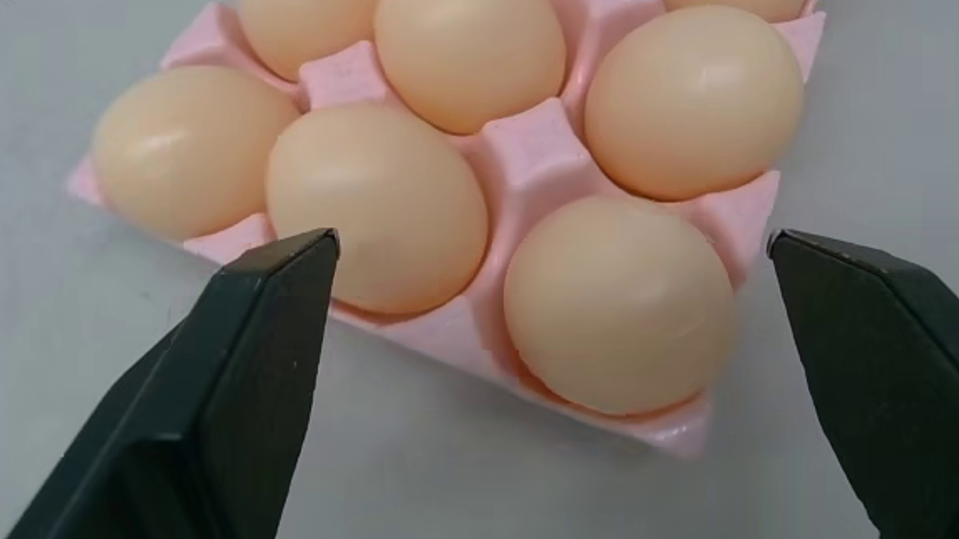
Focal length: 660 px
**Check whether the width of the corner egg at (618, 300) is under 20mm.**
No.

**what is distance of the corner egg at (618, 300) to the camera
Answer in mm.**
About 101mm.

